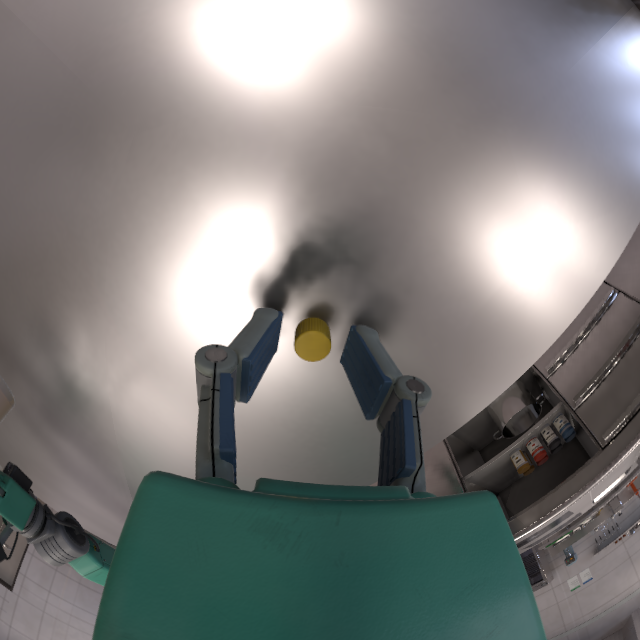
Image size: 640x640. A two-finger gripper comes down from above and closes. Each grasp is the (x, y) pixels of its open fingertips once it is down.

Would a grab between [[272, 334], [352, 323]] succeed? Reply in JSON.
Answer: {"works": true}

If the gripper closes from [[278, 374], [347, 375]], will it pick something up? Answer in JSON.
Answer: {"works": false, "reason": "misses"}

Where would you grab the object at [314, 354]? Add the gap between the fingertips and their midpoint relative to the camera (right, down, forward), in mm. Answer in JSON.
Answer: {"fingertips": [[274, 335], [350, 334]], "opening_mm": 39, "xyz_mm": [-4, 7, 138]}

